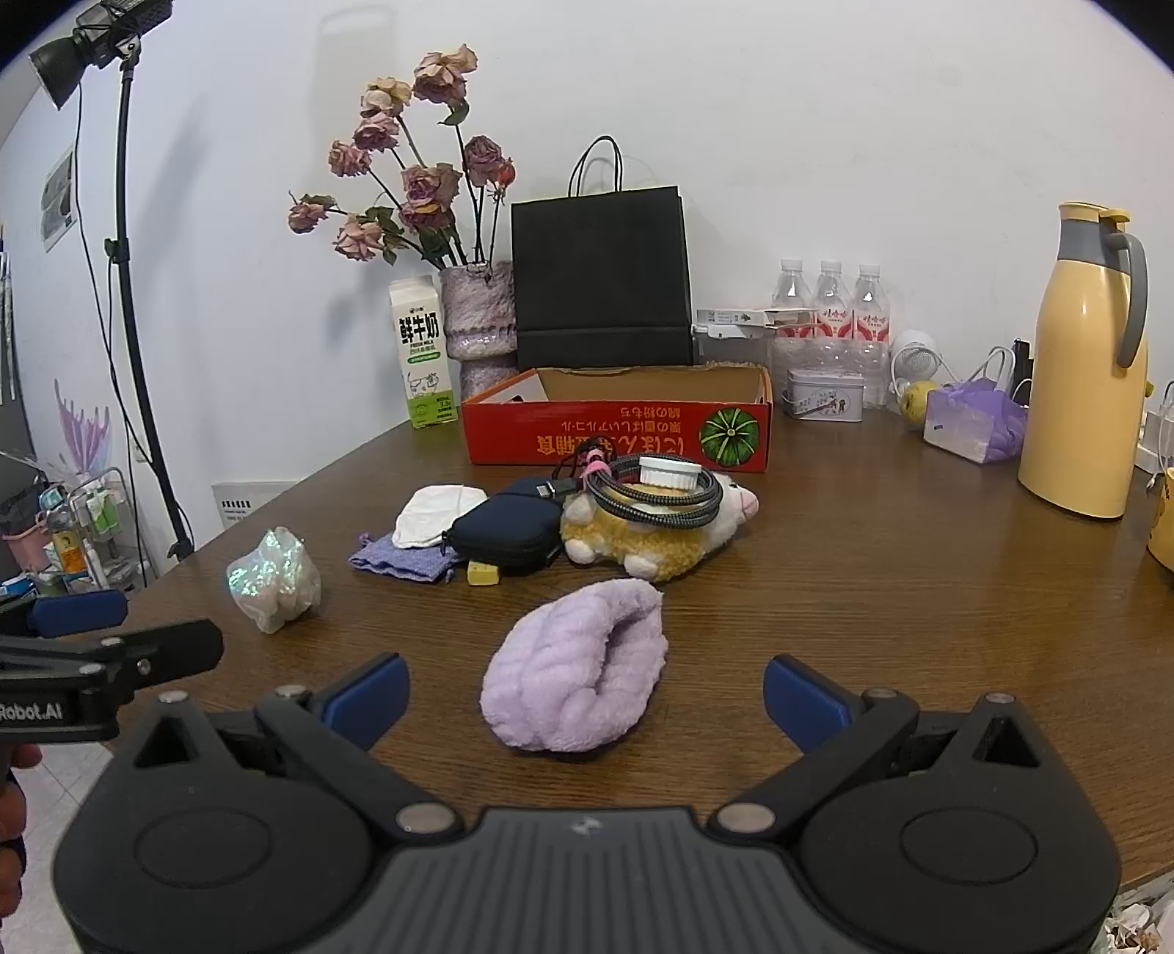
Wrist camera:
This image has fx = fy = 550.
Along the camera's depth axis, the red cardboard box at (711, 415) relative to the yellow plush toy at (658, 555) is farther.
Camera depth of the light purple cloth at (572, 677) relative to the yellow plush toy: closer.
